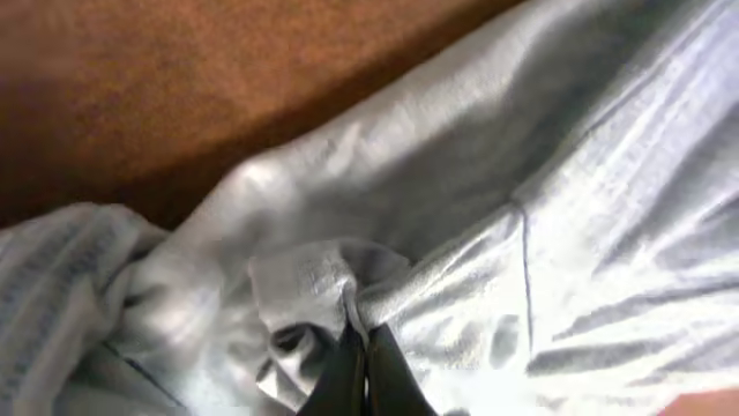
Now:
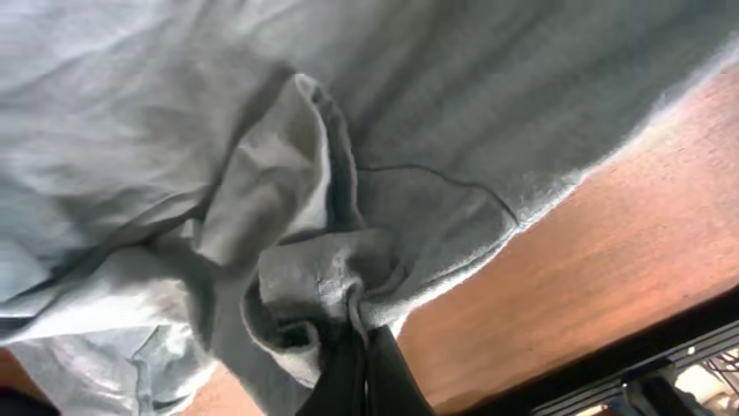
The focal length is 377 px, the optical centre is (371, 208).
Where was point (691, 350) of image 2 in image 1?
out of view
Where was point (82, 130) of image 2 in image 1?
hidden
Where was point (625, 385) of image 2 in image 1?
out of view
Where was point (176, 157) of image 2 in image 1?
hidden
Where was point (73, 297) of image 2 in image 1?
out of view
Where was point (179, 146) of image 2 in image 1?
hidden
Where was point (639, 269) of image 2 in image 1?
out of view
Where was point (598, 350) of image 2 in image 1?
out of view
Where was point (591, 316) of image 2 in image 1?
out of view
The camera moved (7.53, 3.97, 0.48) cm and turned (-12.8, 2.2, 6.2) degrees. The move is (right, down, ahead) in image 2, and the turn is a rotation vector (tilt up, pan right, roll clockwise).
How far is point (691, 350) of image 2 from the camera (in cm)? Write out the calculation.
Match in image 1: out of view, so can't triangulate
Depth ~ 31.5 cm
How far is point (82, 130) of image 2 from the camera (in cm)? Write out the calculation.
Match in image 1: hidden, so can't triangulate
Depth ~ 12.6 cm
